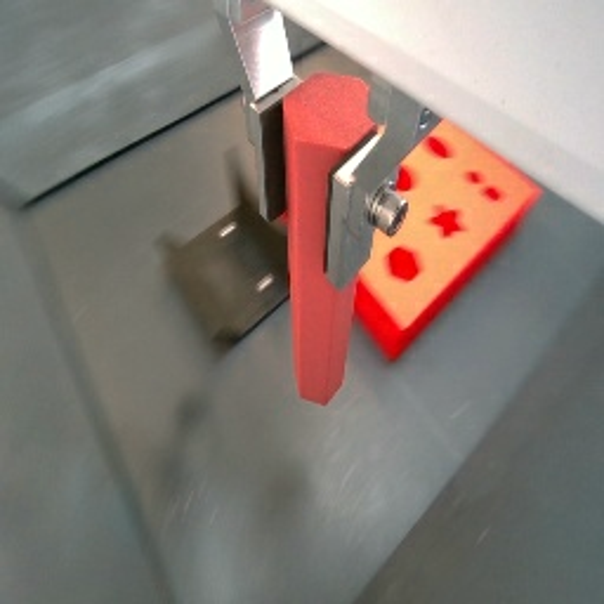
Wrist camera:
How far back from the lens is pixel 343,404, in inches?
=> 14.1 inches
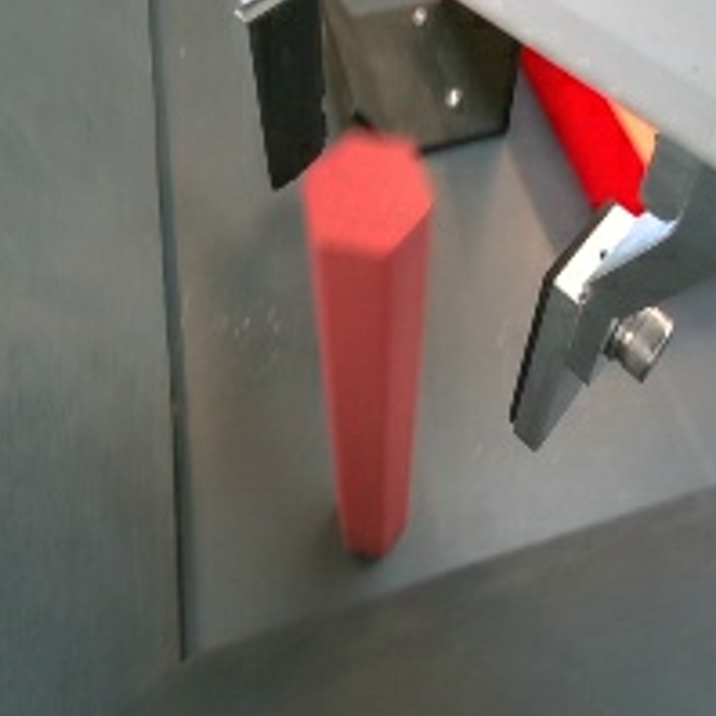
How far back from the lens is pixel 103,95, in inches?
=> 13.8 inches
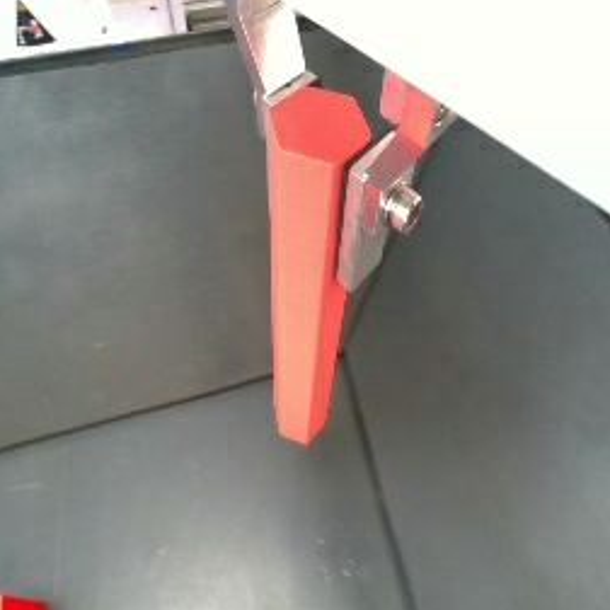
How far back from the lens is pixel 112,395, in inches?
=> 12.4 inches
